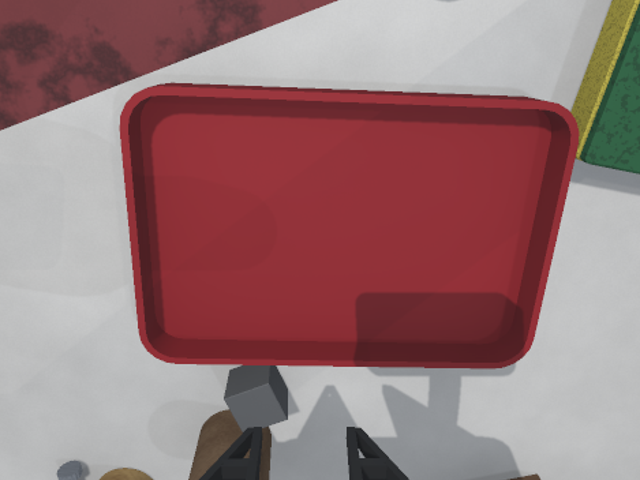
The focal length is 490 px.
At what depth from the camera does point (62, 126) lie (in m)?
0.206

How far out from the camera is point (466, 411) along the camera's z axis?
27.2 centimetres

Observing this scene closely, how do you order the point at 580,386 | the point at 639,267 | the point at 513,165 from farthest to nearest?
the point at 580,386 → the point at 639,267 → the point at 513,165

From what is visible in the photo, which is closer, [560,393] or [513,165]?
[513,165]

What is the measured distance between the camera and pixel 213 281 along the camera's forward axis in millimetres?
232

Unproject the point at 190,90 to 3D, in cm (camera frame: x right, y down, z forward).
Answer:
(-4.9, -5.7, 18.5)

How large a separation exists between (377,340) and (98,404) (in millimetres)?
150

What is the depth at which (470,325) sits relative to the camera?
24.8 cm

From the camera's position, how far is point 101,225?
8.77 inches

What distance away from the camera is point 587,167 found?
0.734 ft

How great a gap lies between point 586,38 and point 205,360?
0.710 ft

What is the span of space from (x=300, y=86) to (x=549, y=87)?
0.106m

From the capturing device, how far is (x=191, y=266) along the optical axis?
22.9 cm

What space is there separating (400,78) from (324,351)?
0.130 meters

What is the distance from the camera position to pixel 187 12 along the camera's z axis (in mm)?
192

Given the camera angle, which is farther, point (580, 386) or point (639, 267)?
point (580, 386)

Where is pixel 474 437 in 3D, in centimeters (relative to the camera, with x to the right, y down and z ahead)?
(8.6, 11.0, 27.9)

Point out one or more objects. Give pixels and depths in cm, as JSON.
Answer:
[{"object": "bolt", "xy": [71, 476], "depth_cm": 26.2}, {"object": "cube", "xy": [257, 396], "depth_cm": 23.3}, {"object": "tray", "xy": [341, 224], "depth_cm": 22.5}]
